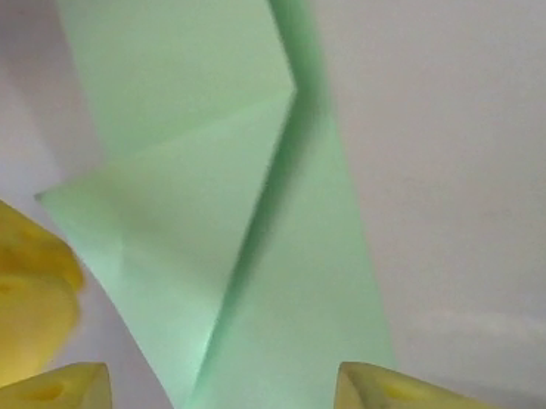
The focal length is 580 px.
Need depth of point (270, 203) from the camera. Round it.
approximately 0.16m
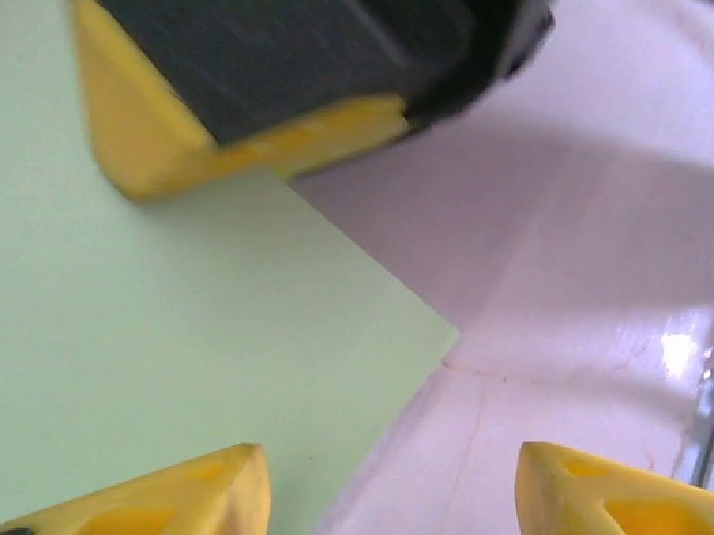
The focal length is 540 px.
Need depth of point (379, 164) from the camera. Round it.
approximately 0.18m
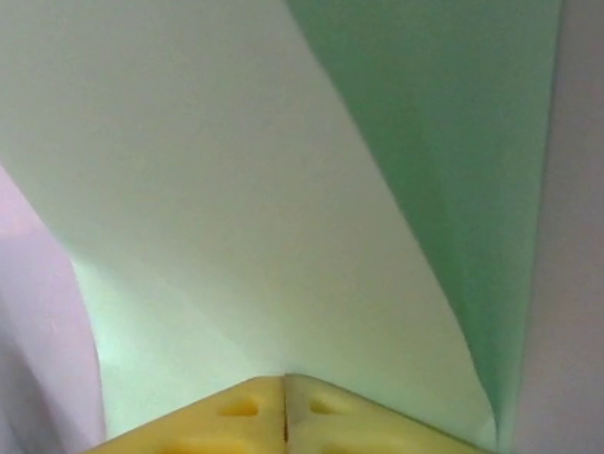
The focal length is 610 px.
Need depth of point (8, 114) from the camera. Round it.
approximately 0.14m
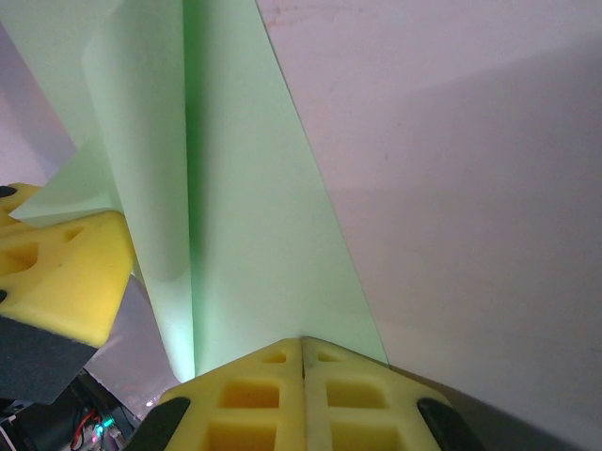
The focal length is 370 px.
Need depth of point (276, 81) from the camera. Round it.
approximately 0.06m
